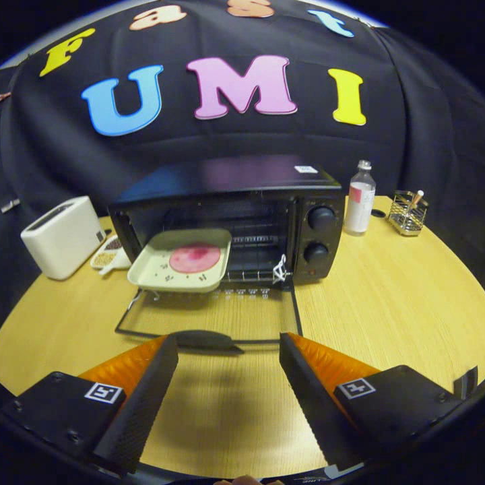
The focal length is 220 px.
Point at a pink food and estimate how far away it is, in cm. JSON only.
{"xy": [195, 256], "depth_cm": 32.6}
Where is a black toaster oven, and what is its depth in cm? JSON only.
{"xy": [261, 196], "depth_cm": 26.0}
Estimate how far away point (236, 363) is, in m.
0.257
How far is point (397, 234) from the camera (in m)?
0.448
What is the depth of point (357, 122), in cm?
59.9
